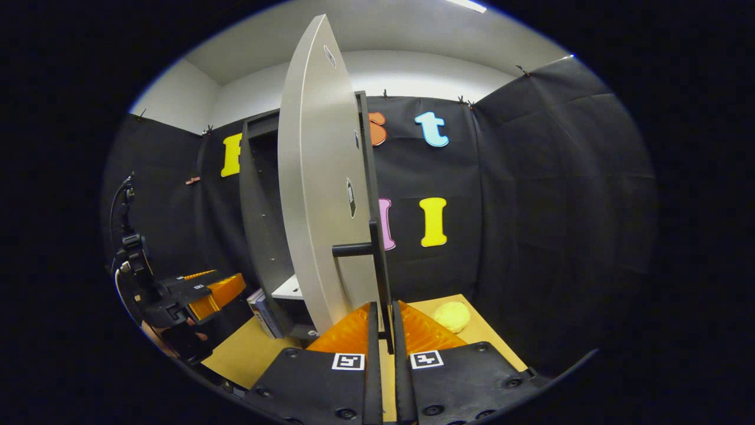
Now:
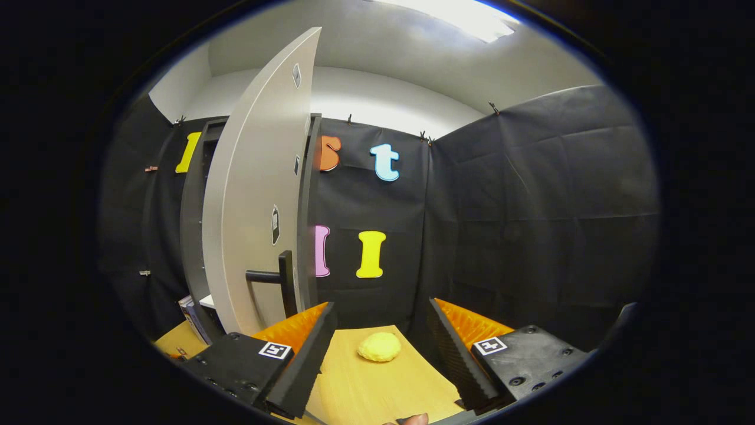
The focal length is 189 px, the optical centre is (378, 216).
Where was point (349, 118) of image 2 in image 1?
[384, 93]
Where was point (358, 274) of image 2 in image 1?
[423, 243]
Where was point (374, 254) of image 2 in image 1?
[437, 221]
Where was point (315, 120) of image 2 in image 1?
[361, 97]
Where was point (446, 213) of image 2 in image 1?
[502, 174]
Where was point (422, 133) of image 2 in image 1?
[461, 98]
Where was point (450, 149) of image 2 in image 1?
[493, 109]
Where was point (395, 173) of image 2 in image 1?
[444, 138]
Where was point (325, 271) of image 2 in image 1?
[392, 244]
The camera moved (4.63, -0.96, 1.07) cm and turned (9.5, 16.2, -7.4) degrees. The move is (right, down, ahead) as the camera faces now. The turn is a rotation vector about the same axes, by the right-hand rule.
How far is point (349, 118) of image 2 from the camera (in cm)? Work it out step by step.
Match in image 1: (384, 93)
Lens distortion: too large to triangulate
Depth by eye ≈ 116.0 cm
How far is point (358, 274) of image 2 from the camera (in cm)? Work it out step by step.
Match in image 1: (423, 243)
Lens distortion: too large to triangulate
Depth by eye ≈ 109.0 cm
